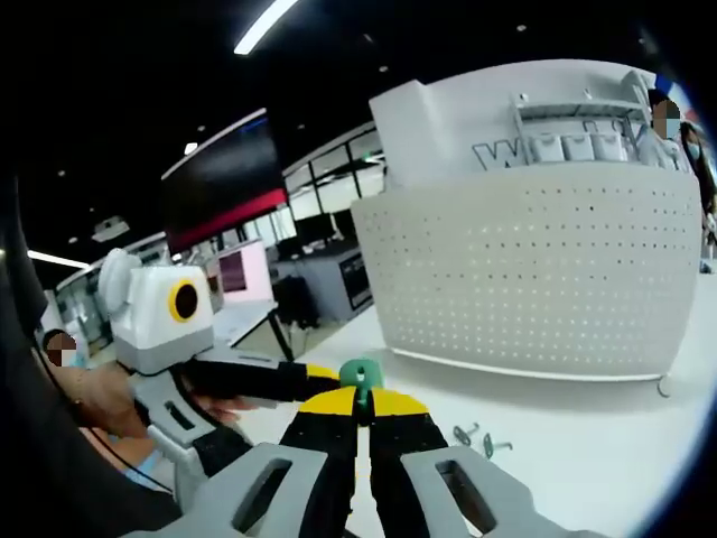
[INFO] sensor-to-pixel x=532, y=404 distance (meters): 0.29
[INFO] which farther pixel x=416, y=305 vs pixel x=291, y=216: pixel x=291, y=216
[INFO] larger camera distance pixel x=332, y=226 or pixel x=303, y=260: pixel x=332, y=226
